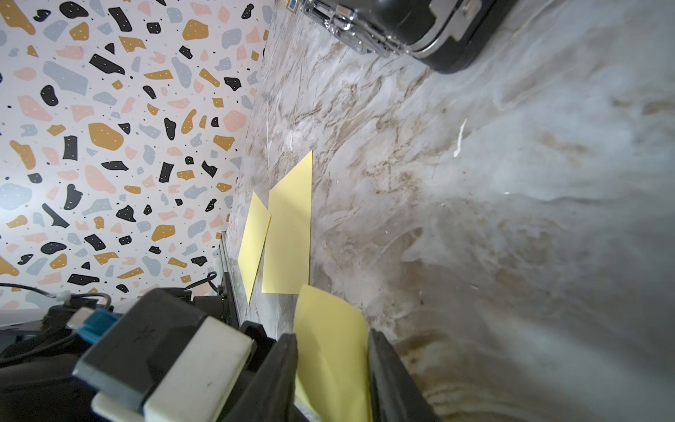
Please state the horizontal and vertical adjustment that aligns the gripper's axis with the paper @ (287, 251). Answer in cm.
5.7cm left; 8.0cm down

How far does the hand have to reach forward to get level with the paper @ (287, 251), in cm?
Approximately 17.0cm

